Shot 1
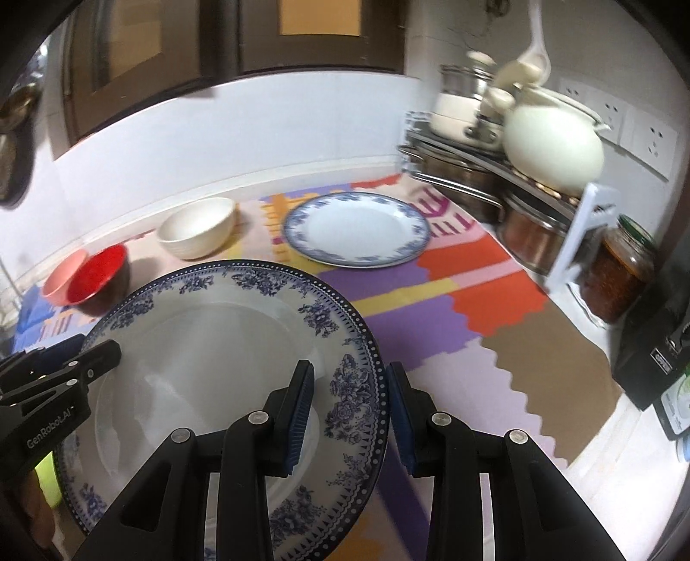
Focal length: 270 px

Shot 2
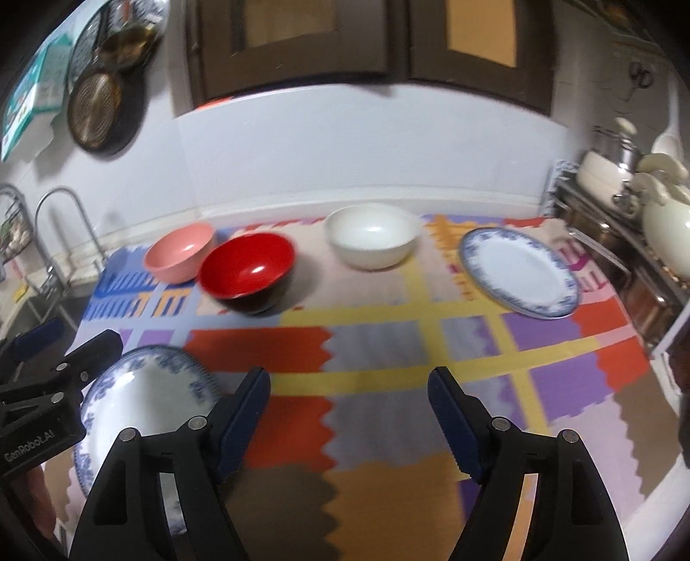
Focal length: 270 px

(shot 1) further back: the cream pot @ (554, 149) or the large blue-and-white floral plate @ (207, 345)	The cream pot.
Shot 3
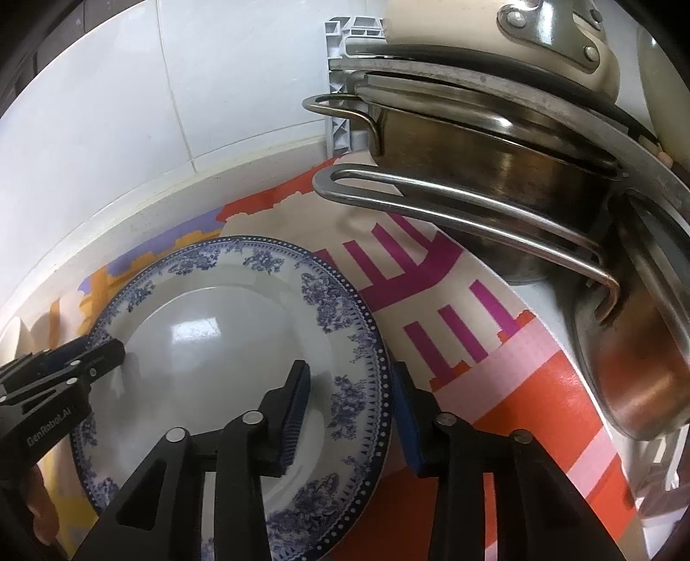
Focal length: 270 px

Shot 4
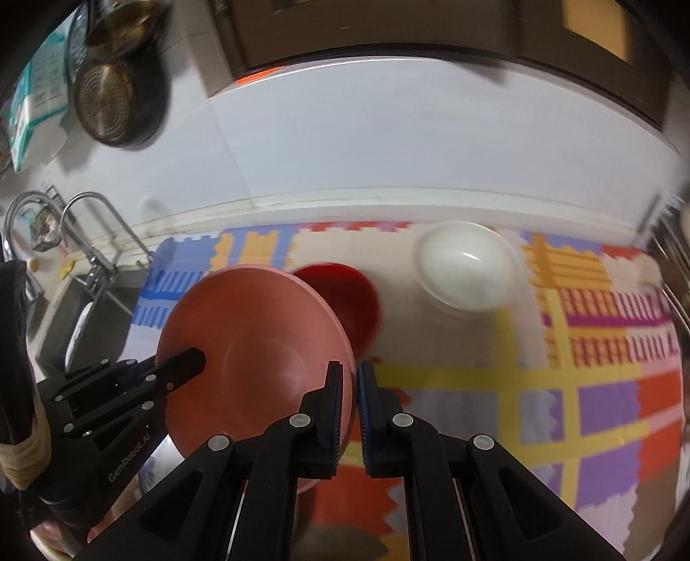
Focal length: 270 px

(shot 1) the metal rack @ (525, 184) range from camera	26.3 centimetres.
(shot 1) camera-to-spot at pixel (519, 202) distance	30.2 centimetres.
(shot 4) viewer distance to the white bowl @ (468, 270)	31.7 centimetres.
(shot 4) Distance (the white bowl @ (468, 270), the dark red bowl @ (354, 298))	15.7 centimetres.
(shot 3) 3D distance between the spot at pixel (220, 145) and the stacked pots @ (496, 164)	22.3 centimetres.
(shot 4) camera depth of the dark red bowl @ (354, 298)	27.8 centimetres.
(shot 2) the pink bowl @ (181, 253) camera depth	39.0 centimetres.
